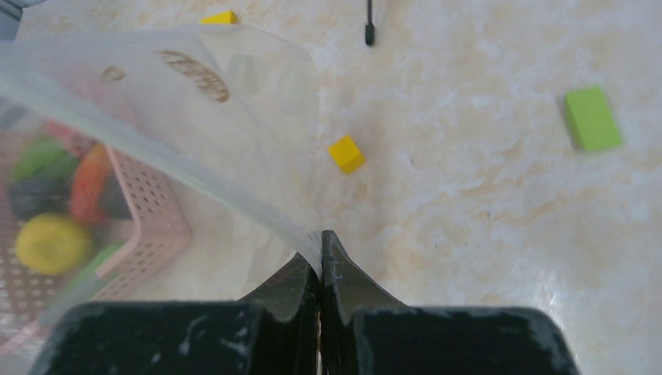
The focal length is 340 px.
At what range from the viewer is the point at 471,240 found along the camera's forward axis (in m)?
0.292

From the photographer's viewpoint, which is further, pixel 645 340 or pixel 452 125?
pixel 452 125

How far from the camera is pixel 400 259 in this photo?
30.7cm

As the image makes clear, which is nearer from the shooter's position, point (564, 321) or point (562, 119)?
point (564, 321)

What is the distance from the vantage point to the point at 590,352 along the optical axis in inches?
9.69

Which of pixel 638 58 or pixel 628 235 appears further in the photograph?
pixel 638 58

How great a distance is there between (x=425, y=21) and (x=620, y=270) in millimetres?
289

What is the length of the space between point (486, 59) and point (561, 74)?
0.216 feet

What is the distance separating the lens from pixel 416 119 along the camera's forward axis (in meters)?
0.335

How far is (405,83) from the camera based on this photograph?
1.143 ft

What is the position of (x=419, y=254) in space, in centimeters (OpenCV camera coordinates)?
(7.9, 5.8, 30.3)

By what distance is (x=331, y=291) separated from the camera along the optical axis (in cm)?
8.4

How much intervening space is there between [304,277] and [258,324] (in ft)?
0.195

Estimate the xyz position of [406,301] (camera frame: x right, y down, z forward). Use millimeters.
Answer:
(66, 98, 297)

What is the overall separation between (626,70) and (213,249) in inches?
16.83

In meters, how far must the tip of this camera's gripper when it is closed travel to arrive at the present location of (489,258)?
0.196

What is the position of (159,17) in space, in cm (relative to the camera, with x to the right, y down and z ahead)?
(-26.3, -26.3, 51.1)

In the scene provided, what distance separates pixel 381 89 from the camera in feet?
1.167

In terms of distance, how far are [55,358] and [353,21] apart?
419mm

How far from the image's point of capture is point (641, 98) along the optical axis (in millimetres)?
275

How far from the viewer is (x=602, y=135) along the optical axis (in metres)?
0.264

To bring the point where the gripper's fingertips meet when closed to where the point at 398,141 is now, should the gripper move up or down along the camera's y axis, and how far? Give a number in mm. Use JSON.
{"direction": "up", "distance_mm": 69}

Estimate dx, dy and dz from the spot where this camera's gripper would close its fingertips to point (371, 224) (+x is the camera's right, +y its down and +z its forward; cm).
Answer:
(4.2, 1.3, 17.5)

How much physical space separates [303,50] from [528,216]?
299 mm

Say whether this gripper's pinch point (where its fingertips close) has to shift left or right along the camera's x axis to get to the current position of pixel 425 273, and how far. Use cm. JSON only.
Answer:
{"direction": "right", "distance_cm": 8.7}
